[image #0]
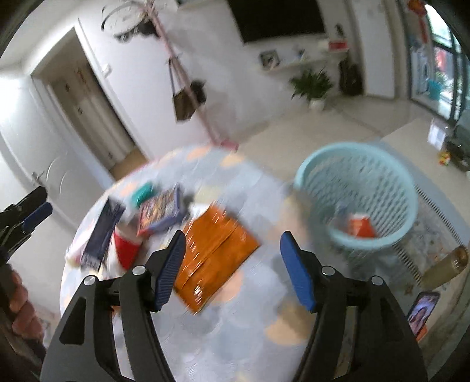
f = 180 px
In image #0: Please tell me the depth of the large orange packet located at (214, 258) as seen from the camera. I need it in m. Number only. 0.183
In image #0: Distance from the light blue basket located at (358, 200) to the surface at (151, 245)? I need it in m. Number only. 0.518
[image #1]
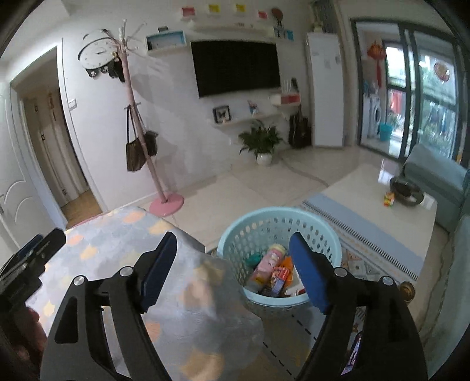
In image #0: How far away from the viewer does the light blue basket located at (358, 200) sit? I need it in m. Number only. 0.430
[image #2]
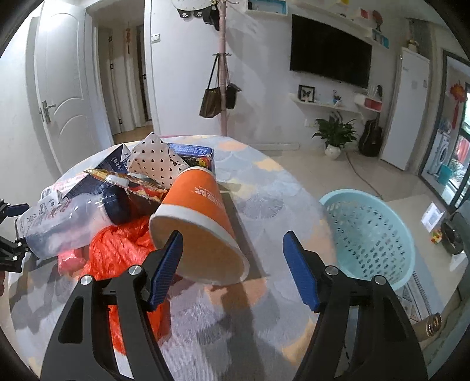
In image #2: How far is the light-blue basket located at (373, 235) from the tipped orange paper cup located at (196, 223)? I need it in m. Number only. 0.482
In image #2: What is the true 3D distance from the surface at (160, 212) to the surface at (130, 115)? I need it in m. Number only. 3.303
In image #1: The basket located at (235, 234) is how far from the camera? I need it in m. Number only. 0.428
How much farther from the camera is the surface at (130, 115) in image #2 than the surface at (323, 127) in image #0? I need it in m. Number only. 1.051
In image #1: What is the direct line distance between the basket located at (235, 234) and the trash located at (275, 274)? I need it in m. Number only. 0.142
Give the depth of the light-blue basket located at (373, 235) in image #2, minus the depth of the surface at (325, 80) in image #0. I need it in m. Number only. -1.035
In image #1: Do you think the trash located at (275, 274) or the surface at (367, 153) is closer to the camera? trash located at (275, 274)
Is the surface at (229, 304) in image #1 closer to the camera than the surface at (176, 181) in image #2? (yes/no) no
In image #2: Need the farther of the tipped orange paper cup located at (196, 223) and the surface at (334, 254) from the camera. surface at (334, 254)
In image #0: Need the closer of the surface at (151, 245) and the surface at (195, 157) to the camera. surface at (151, 245)
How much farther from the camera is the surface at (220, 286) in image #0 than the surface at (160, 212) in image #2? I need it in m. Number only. 0.069
